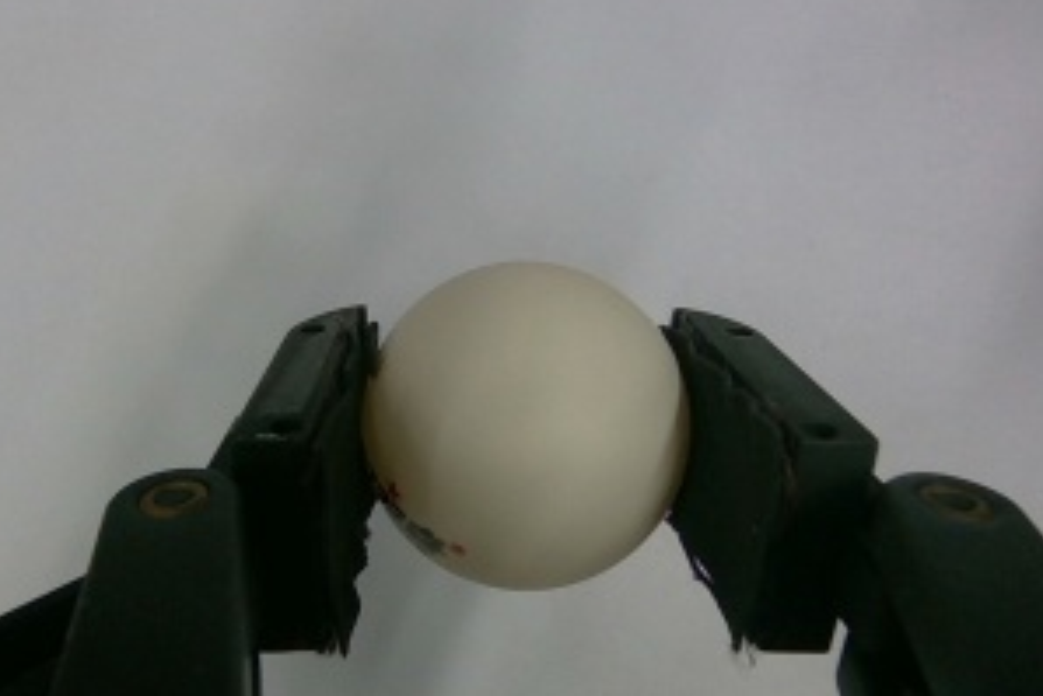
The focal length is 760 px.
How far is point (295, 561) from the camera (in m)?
0.068
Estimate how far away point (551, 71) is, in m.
0.213
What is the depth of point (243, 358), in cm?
21.1
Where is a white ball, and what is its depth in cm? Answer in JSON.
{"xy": [526, 410], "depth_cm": 7.1}
